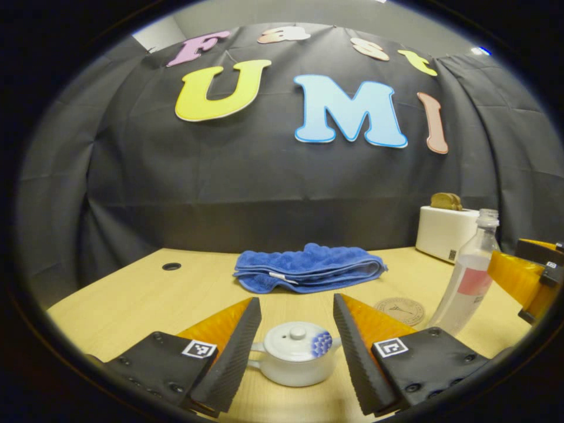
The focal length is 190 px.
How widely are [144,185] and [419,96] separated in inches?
43.03

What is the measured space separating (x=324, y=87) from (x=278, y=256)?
2.088 feet

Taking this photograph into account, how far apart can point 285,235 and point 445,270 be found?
48.9cm

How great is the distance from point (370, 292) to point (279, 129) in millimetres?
554

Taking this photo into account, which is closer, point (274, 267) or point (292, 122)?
point (274, 267)

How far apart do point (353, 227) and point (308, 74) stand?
63.8 cm

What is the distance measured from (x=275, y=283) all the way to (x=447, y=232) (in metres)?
0.48

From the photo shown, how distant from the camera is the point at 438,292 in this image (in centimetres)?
25.0

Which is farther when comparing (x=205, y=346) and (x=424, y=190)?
(x=424, y=190)

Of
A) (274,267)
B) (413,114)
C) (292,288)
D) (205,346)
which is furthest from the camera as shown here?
(413,114)

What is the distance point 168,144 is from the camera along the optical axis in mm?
517

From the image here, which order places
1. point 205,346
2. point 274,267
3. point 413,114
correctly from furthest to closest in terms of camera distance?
point 413,114
point 274,267
point 205,346

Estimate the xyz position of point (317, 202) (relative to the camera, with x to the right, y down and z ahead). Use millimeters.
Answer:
(105, -29, 548)

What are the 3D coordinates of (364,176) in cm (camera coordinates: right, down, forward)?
(25.3, -12.5, 53.2)

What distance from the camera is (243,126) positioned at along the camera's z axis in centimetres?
53.1

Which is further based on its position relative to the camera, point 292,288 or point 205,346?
point 292,288

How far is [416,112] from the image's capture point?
47.0 centimetres

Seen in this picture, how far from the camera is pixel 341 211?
1.801 feet

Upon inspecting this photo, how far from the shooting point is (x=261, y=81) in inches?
20.25

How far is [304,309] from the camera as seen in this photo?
290 millimetres

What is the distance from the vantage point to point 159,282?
35.6cm

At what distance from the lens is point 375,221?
54.9cm

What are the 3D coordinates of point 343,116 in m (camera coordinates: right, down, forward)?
(0.191, -0.350, 0.512)
